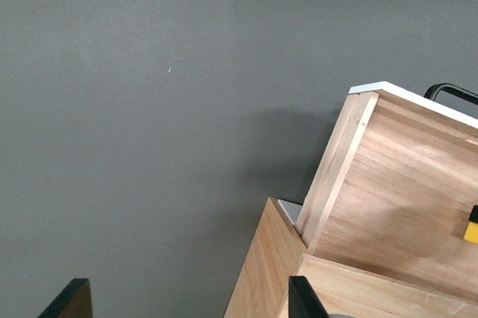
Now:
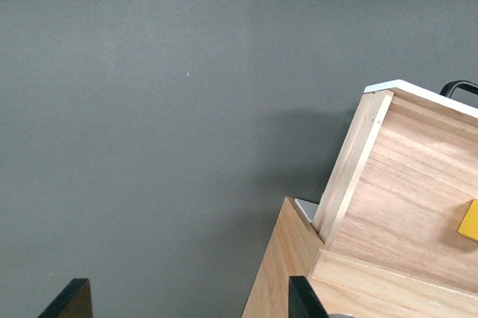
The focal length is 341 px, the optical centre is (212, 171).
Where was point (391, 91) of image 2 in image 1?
[376, 93]
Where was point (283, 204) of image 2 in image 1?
[265, 205]
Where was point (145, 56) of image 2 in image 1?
[125, 50]
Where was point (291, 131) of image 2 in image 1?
[274, 131]
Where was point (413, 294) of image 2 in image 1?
[395, 299]
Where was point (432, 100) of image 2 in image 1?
[417, 102]
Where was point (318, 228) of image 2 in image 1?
[301, 231]
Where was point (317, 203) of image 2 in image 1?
[300, 204]
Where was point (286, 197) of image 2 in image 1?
[269, 198]
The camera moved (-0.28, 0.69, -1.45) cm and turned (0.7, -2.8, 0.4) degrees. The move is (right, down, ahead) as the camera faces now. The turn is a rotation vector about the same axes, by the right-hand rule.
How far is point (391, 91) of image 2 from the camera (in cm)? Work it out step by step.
Match in image 1: (376, 93)
Lens distortion: small
With the camera's turn undone = (376, 93) rotated by (-0.7, 2.8, -0.4) degrees = (396, 94)
Shift in x = 396 - 391 = 5 px, too small to triangulate
Depth by eye ≈ 37.3 cm
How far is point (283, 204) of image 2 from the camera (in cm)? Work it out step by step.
Match in image 1: (265, 205)
Lens distortion: small
With the camera's turn undone = (265, 205) rotated by (-0.7, 2.8, -0.4) degrees = (283, 209)
Shift in y = 209 - 204 = 5 px, too small to triangulate
Depth by eye ≈ 56.5 cm
